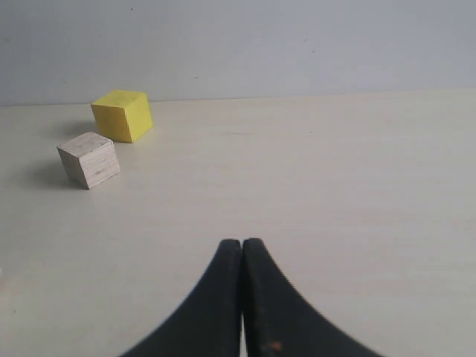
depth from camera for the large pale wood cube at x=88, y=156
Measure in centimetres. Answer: about 45.6 cm
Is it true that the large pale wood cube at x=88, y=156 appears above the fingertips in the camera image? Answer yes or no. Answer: yes
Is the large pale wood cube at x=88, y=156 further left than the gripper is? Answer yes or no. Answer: yes
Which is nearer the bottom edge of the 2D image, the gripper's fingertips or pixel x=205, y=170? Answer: the gripper's fingertips
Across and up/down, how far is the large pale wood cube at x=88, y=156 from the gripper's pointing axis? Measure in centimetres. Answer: left: 18.1 cm, down: 7.7 cm
